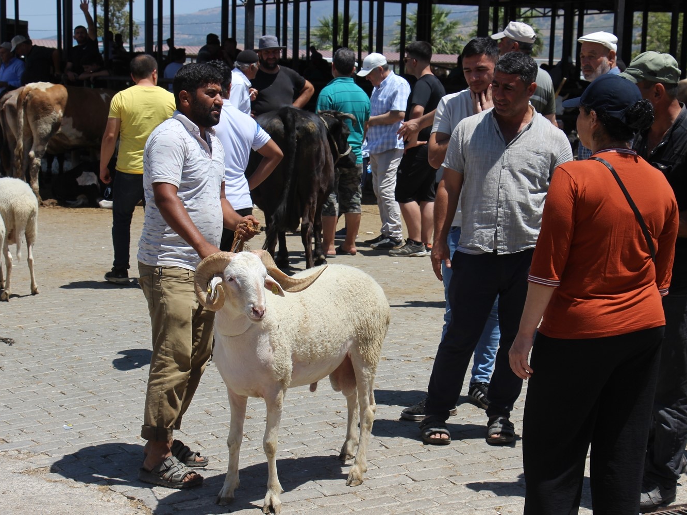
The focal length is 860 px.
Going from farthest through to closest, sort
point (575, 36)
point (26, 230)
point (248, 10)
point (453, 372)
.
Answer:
point (575, 36), point (248, 10), point (26, 230), point (453, 372)

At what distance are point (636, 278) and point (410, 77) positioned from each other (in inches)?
372

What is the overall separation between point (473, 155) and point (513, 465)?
1.82 meters

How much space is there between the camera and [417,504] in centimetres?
437

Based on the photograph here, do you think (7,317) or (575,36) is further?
(575,36)

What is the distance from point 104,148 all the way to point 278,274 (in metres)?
5.17

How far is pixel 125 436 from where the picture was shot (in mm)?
5286

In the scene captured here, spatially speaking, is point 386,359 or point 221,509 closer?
point 221,509

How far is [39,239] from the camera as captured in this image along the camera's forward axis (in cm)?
1251

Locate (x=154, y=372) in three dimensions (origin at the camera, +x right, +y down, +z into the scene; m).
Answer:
(-1.00, 0.61, 4.57)

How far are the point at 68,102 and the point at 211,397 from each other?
1110 centimetres

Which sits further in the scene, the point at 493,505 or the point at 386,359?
the point at 386,359

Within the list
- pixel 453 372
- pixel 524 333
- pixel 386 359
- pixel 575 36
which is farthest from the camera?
pixel 575 36

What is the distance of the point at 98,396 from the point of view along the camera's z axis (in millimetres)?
6068

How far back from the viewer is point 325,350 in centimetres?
457

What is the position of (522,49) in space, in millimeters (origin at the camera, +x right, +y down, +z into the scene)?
(1376, -1595, 6601)

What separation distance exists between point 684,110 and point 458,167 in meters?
1.31

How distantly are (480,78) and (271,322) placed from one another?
245cm

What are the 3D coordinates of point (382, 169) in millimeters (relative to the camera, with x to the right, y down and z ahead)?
(521, -1191, 11600)

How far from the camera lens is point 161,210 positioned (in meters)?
4.37

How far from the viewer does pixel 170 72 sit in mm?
18872

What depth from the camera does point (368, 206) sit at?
651 inches

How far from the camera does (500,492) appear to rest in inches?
179
